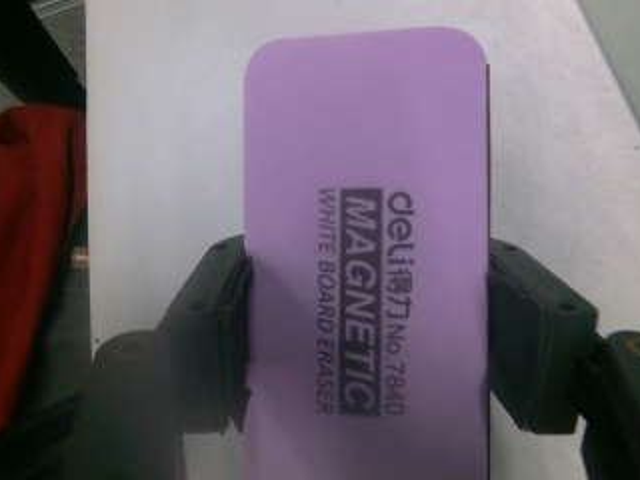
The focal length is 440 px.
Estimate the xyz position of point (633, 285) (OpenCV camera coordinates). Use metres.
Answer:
(0.088, 0.013, 0.121)

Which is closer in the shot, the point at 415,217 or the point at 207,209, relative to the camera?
the point at 415,217

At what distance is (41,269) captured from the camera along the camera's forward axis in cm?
23.5

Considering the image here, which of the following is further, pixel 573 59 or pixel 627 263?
pixel 573 59

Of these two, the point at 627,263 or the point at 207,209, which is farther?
the point at 207,209

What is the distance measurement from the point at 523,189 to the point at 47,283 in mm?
234

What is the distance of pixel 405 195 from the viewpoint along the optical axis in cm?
7.8

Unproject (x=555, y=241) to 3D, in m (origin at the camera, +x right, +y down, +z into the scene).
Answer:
(0.069, 0.000, 0.127)

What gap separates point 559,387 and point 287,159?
6.0 centimetres

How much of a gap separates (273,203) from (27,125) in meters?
0.309

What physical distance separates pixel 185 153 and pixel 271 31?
0.190ft

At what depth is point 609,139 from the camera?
0.437ft

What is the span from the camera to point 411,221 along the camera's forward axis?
7.8 centimetres

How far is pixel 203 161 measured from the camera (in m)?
0.155

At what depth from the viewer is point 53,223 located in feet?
0.830

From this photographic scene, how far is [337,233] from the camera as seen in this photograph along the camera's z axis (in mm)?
79

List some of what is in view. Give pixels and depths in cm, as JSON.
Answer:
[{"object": "eraser", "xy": [363, 151], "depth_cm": 7.8}]

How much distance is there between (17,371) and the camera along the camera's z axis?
0.207m
